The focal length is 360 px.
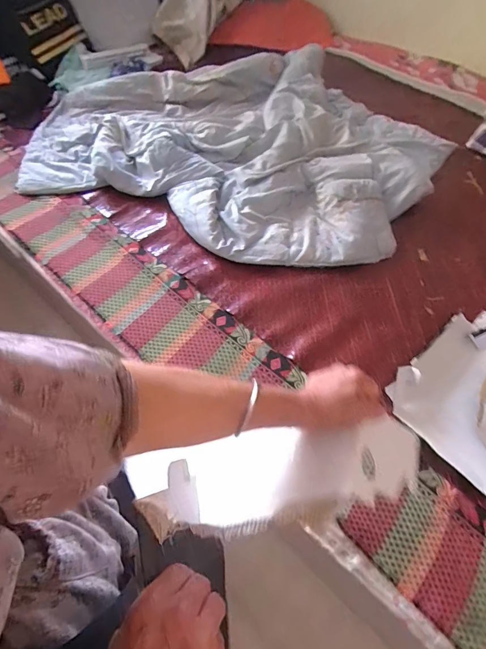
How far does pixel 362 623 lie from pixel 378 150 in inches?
52.68

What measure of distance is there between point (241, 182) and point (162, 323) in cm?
48.5

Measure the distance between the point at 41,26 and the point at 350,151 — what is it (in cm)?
121.6

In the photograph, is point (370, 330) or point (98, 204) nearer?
point (370, 330)

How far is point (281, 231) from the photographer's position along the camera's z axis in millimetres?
976

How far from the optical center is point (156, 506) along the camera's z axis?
0.295 m

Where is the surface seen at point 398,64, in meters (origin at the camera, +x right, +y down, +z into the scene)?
(0.738, -1.233, 1.699)

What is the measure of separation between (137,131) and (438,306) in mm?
1059

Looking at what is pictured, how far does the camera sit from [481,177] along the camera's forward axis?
1.182 meters

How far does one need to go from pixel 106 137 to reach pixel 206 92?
0.422m

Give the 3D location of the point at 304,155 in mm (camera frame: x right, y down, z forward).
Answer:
(186, -512, 1083)

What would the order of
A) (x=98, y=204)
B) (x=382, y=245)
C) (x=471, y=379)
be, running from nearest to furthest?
(x=471, y=379)
(x=382, y=245)
(x=98, y=204)

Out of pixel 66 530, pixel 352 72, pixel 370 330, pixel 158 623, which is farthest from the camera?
pixel 352 72

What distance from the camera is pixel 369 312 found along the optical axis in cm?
88.3

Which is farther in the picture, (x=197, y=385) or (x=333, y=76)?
(x=333, y=76)

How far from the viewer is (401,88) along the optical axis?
1.485 metres

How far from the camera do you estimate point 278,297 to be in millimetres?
895

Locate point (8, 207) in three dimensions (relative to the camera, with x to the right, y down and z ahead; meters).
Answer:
(-0.705, -0.351, 1.074)

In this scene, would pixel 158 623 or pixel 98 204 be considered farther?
pixel 98 204

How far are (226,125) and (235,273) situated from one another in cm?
55.5

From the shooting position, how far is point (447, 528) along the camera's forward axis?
25.21 inches

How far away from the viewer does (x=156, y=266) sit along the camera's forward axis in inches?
37.34

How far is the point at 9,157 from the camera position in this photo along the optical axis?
1199mm
